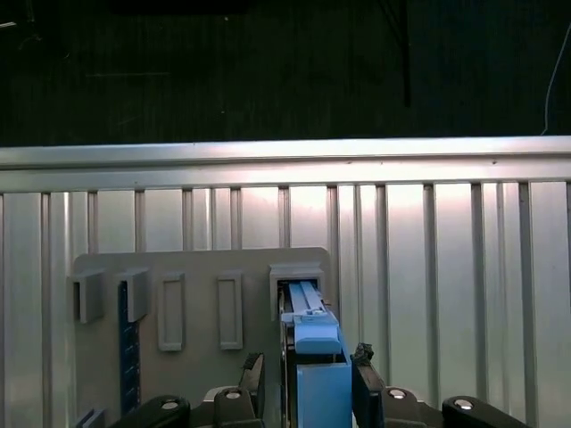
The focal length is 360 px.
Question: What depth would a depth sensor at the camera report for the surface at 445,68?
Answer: 1.125 m

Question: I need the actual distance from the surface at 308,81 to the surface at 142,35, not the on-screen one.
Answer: 0.543 m

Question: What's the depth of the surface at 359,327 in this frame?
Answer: 0.287 m

